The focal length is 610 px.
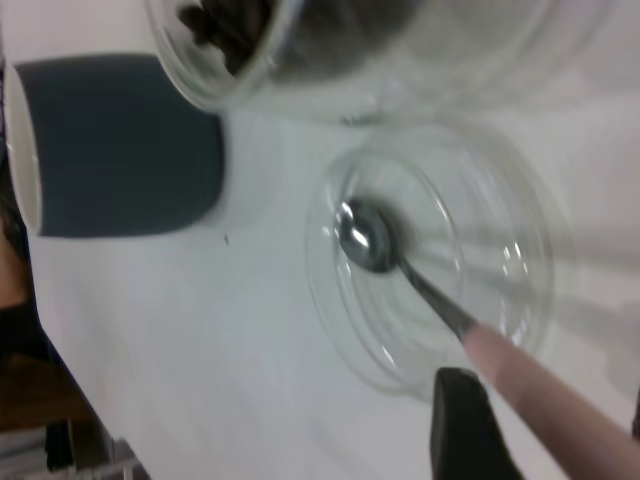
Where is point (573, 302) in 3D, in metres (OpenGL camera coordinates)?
(0.067, -0.015, -0.160)

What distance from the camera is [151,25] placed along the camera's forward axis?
1.140ft

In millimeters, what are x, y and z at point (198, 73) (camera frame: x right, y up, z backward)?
(-29, 43, -152)

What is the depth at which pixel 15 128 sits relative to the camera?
30.9 centimetres

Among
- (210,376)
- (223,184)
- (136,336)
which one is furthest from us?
(136,336)

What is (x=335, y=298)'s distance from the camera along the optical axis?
9.82 inches

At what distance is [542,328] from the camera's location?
16.8 cm

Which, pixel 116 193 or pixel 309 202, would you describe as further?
pixel 116 193

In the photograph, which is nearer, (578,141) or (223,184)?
(578,141)

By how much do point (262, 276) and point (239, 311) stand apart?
3.8 centimetres

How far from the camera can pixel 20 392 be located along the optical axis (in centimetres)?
183.4

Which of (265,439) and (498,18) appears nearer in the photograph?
(498,18)

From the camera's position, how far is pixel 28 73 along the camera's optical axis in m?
0.268

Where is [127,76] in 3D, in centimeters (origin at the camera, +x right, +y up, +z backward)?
(-8.7, 7.9, -28.7)

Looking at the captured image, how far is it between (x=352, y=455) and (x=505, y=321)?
11.1cm

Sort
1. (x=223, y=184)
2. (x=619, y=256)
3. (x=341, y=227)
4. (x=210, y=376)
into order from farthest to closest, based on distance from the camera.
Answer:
(x=210, y=376) → (x=223, y=184) → (x=341, y=227) → (x=619, y=256)

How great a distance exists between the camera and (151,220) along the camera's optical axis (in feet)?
0.999

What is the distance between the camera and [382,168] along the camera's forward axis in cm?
21.2

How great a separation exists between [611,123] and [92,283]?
54.7 centimetres

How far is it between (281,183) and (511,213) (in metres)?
0.124

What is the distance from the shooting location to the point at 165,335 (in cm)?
44.0

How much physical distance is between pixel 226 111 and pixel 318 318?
0.116m

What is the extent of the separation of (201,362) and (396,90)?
0.246m
